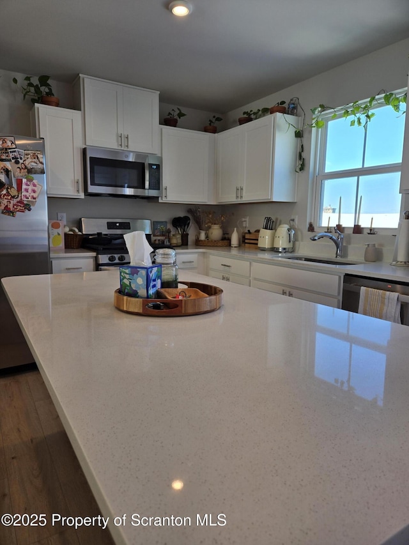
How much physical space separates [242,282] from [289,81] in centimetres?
195

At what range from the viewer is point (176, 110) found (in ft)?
13.6

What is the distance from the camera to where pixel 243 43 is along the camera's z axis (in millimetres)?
2682

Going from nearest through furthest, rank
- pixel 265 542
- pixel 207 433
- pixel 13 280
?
pixel 265 542, pixel 207 433, pixel 13 280

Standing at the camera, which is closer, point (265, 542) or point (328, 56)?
point (265, 542)

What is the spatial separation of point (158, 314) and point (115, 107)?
291 centimetres

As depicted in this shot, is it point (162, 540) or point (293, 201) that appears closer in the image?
point (162, 540)

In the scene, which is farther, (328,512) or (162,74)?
(162,74)

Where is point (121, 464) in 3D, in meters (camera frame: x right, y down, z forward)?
(-0.11, 0.24, 0.46)

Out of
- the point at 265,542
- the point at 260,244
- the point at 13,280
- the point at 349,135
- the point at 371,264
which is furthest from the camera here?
the point at 260,244

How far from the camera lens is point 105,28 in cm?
249

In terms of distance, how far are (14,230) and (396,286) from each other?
2594 mm

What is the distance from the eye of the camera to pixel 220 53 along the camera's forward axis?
2848 millimetres

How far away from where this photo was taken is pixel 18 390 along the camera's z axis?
8.05 feet

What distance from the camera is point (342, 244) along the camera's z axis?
3.04 metres

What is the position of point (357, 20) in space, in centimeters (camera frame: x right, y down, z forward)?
(100, -165, 234)

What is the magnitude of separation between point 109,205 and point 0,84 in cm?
142

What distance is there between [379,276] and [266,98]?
253 cm

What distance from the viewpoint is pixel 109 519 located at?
379 millimetres

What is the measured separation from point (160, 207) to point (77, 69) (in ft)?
5.16

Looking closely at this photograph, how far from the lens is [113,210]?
388cm

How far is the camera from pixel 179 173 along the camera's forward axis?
3.92 metres

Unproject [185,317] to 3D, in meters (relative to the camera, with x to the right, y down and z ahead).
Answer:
(-0.06, 0.14, 1.15)
